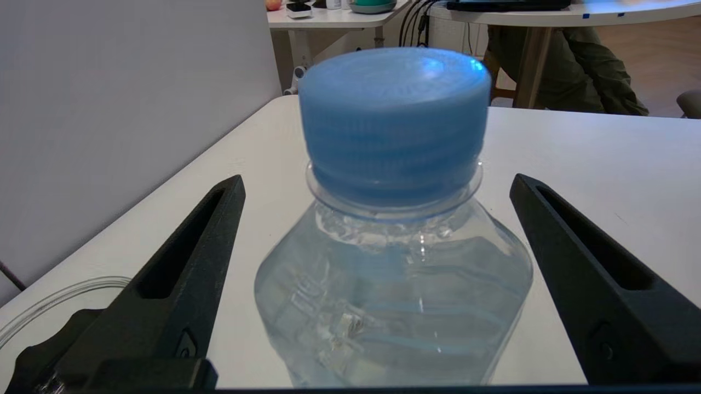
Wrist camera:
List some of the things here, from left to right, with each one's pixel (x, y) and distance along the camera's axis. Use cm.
1. white desk: [299, 29]; 111.9 cm
2. white desk: [637, 179]; 31.6 cm

